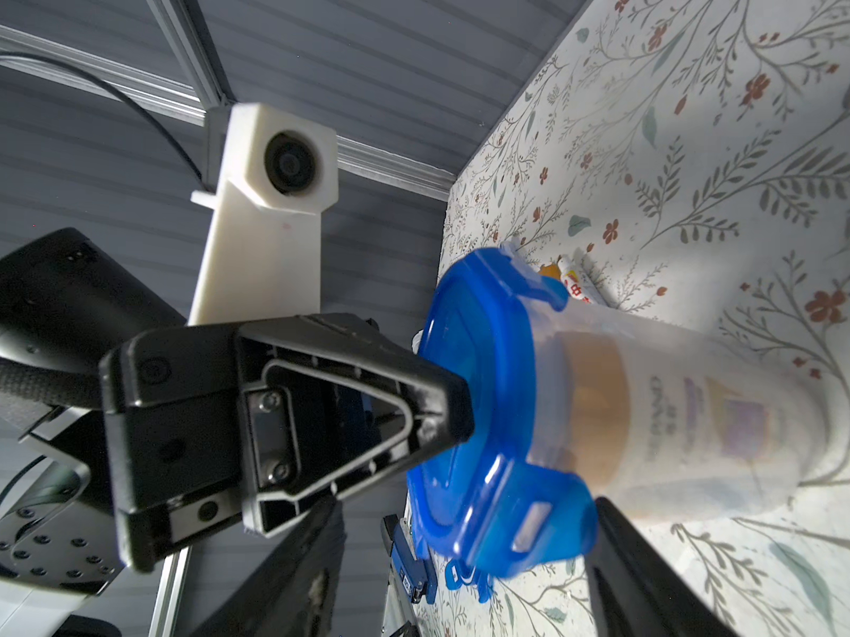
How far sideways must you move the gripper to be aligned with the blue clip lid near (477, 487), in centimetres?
0.2 to the right
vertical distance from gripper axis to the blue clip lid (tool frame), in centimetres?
1.3 up
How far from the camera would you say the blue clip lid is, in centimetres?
8.7
